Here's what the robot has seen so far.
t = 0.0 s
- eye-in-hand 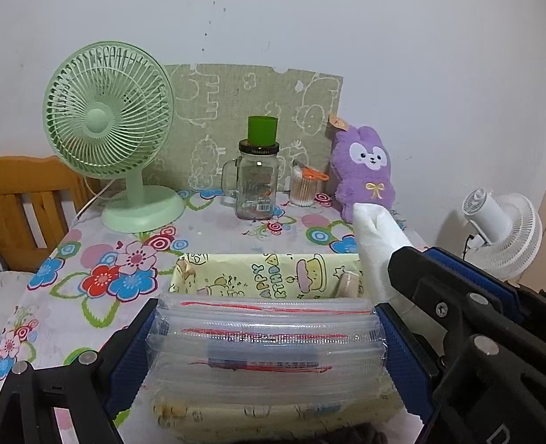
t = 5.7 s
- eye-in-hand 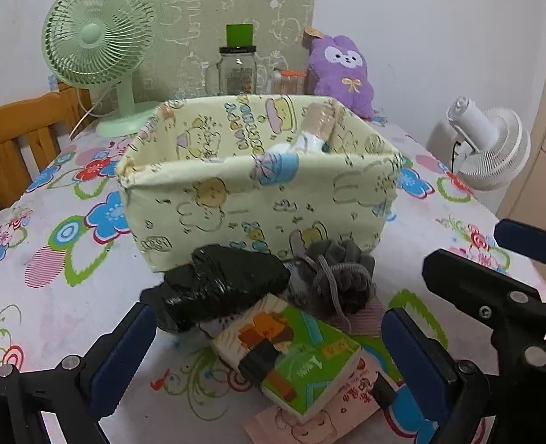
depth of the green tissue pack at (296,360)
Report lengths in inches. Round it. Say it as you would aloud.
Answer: five inches
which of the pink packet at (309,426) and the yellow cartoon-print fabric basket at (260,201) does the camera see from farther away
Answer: the yellow cartoon-print fabric basket
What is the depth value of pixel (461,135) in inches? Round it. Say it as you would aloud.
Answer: twenty-four inches
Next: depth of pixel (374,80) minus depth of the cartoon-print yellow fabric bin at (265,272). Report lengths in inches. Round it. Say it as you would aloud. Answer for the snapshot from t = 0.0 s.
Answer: eleven inches
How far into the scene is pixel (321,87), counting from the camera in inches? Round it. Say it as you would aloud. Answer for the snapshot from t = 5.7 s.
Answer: twenty-one inches
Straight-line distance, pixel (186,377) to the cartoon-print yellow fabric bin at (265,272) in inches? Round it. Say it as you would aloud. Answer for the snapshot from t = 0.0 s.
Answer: seven inches
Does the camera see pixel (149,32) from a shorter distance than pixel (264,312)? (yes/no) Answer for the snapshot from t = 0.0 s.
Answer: no
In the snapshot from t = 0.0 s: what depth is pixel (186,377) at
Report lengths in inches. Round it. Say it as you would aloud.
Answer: three inches
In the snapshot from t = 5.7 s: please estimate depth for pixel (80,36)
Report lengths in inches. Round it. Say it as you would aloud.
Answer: ten inches
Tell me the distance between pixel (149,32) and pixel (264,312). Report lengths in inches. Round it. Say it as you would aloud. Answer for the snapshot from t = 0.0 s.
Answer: twenty-three inches
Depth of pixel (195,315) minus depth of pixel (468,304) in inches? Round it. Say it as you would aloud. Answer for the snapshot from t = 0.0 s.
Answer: one inch
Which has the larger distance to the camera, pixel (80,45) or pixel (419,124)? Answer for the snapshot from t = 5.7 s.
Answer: pixel (419,124)
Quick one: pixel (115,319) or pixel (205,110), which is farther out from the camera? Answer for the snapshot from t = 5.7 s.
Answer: pixel (205,110)
